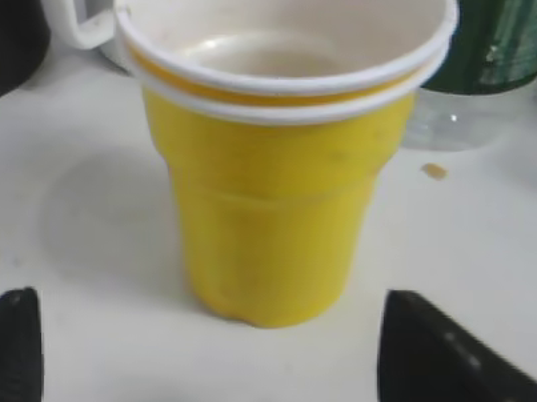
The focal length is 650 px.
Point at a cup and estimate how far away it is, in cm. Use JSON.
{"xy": [280, 47], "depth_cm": 17.8}
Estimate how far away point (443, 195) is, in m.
0.213
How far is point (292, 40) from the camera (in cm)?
17.8
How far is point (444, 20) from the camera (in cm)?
13.6
